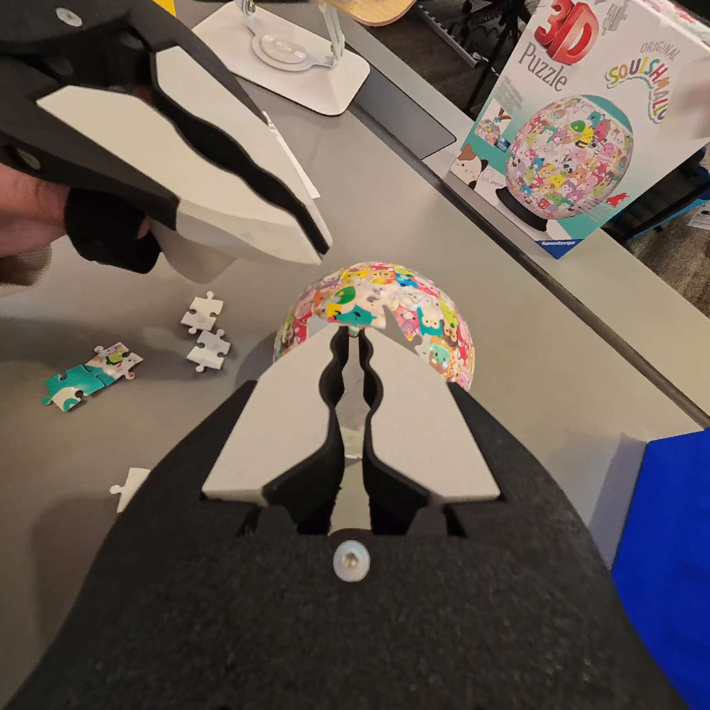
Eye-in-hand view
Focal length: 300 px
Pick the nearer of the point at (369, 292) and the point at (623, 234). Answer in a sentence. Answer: The point at (369, 292) sits closer.
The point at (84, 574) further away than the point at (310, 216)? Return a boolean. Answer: true
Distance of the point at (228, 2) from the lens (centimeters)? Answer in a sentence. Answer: That's 43.8 cm.
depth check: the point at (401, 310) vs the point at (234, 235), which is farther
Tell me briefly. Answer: The point at (401, 310), by depth.
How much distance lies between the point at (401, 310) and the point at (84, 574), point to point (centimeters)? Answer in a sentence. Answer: I'd say 25.0 cm.
